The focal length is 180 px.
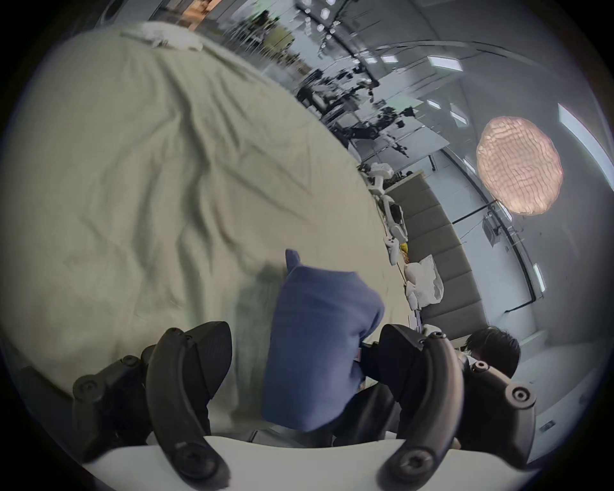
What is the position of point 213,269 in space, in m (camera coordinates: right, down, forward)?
(-0.085, 0.021, 0.149)

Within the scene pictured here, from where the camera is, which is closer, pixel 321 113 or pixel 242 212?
pixel 242 212

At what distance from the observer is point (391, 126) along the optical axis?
6.757 feet

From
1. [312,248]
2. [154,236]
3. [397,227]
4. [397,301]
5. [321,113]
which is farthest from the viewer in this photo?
[321,113]

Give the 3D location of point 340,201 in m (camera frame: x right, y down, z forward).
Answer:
(0.088, -0.121, 0.478)

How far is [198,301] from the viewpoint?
0.418ft

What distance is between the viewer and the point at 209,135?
205 mm

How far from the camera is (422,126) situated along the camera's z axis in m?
2.565

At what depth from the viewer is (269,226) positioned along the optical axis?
0.231 m

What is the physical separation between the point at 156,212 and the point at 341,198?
45.0cm

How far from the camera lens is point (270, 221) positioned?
23.6 centimetres

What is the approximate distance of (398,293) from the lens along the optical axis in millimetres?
584

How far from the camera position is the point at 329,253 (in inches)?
12.68

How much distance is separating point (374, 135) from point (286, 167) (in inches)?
107.26

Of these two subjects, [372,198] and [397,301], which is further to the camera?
[372,198]

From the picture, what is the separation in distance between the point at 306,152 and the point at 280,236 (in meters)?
0.326

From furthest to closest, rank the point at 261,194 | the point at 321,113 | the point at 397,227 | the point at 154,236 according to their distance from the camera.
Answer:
the point at 321,113
the point at 397,227
the point at 261,194
the point at 154,236

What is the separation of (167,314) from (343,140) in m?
2.807

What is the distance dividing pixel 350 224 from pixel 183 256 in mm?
406

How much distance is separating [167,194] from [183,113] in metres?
0.157

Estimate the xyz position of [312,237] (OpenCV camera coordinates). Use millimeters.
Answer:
(8, -15, 300)

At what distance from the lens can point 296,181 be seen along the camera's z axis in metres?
0.336

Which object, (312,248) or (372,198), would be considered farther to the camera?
(372,198)
